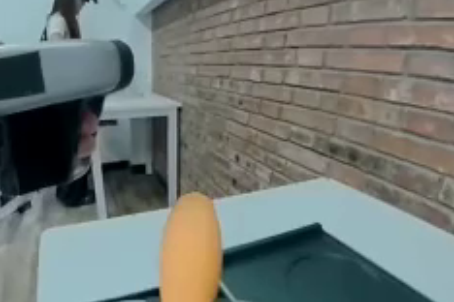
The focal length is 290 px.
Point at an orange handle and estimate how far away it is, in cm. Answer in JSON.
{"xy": [193, 233], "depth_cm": 12.1}
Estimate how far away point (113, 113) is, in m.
1.702
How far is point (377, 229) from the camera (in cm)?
44.1
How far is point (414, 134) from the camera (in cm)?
52.8
